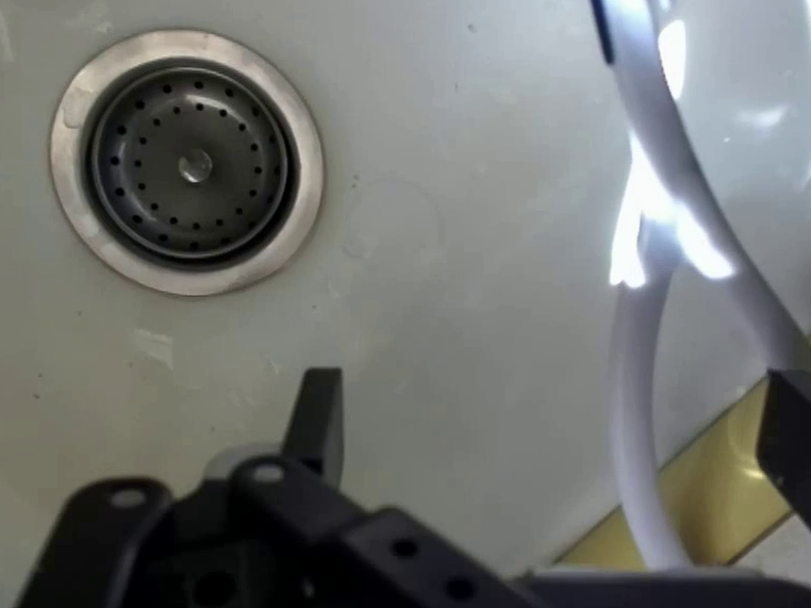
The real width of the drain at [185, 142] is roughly 109 millimetres.
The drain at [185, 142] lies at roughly 326 millimetres from the camera.
